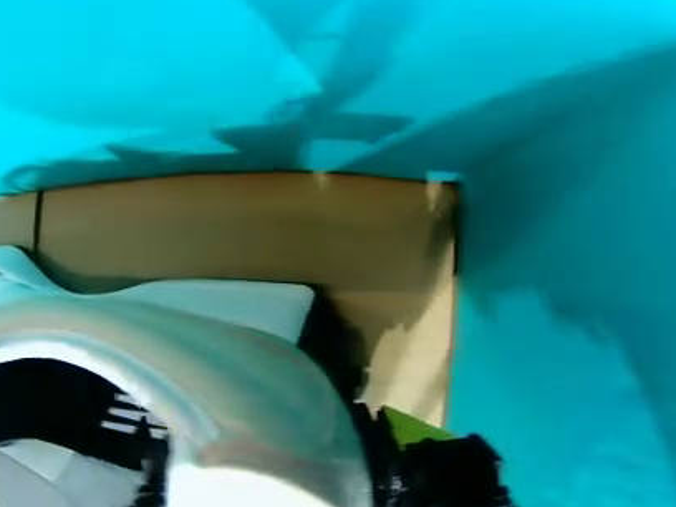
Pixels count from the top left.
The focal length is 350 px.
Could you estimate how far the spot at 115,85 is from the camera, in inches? 2.7 in
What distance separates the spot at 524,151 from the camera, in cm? 9.9 cm
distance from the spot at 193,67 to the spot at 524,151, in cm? 9.9 cm
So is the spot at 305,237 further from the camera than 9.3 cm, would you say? Yes
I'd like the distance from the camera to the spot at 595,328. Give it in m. 0.067 m
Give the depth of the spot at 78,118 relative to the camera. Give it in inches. 3.1 in
